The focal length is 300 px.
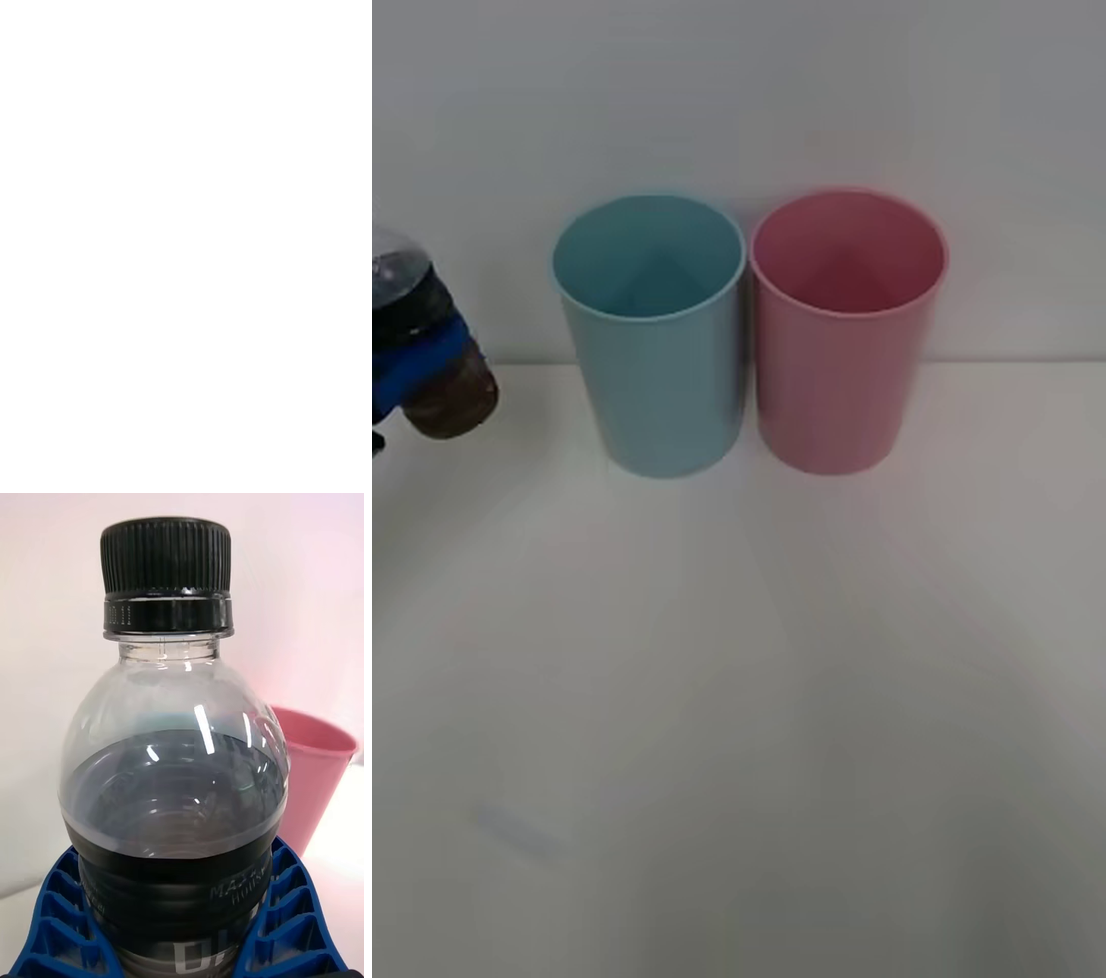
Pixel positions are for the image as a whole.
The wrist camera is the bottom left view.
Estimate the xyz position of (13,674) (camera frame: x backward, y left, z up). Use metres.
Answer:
(-0.262, 0.148, 0.055)

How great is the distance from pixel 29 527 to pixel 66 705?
149 mm

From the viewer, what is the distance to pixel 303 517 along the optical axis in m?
0.38

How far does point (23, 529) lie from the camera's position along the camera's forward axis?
225mm

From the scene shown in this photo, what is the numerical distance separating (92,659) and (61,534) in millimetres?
104

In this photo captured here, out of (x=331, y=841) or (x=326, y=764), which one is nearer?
(x=326, y=764)

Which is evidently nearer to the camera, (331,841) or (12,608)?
(12,608)

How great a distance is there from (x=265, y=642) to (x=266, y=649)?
1.3cm

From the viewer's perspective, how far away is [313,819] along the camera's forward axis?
0.39 meters

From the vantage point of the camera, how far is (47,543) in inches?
9.31

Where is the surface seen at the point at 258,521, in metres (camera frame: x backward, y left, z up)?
(-0.340, -0.090, 0.249)

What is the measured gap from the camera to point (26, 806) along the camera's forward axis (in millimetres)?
321

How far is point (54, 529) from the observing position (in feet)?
0.77

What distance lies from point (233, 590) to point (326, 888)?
45.2 centimetres

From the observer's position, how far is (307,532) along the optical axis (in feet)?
1.28

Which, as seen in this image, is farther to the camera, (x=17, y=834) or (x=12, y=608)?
(x=17, y=834)

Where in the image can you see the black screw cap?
(166, 554)

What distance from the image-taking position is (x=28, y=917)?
13.30 inches
